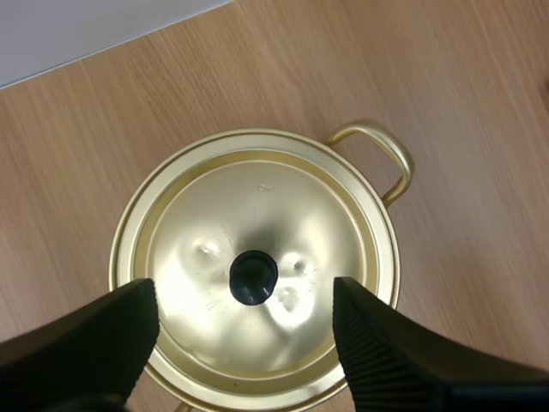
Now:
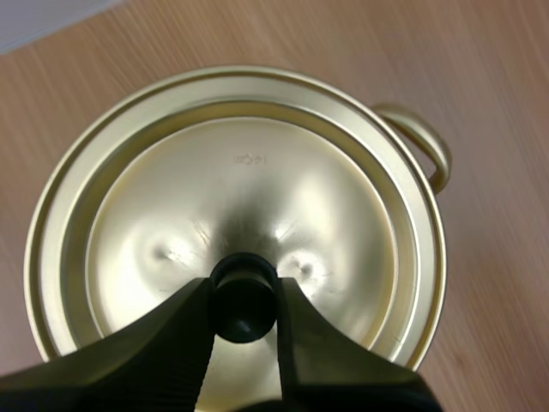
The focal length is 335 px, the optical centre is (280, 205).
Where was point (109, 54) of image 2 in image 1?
[143, 71]
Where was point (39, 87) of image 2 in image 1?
[84, 96]
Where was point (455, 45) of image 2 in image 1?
[434, 75]
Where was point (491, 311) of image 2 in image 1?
[461, 308]
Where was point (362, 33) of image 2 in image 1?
[354, 63]
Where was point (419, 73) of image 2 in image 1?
[402, 97]
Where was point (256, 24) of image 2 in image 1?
[266, 51]
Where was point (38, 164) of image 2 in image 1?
[77, 158]
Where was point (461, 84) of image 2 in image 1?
[439, 108]
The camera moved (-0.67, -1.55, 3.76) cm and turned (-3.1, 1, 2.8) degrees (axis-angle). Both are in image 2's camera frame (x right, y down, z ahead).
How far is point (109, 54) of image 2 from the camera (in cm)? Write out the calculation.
Same point in image 1: (143, 71)
Lens distortion: small
Without the rotation = (143, 71) rotated by (3.1, -1, -2.8) degrees = (126, 56)
Parallax in x = 126 − 109 = 17 px
Pixels from centre = 126 − 280 = -154 px
Depth = (focal length × move right − pixels from centre × move ahead) ÷ parallax = (335 × (-0.67) − (-154) × 3.76) ÷ 17 = (-224.45 − (-579.04)) ÷ 17 = 354.59 ÷ 17 = 20.9 cm
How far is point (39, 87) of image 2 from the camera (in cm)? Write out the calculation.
Same point in image 1: (84, 96)
Lens distortion: small
Without the rotation = (84, 96) rotated by (3.1, -1, -2.8) degrees = (67, 85)
Parallax in x = 67 − 39 = 28 px
Pixels from centre = 67 − 280 = -213 px
Depth = (focal length × move right − pixels from centre × move ahead) ÷ parallax = (335 × (-0.67) − (-213) × 3.76) ÷ 28 = (-224.45 − (-800.88)) ÷ 28 = 576.43 ÷ 28 = 20.6 cm
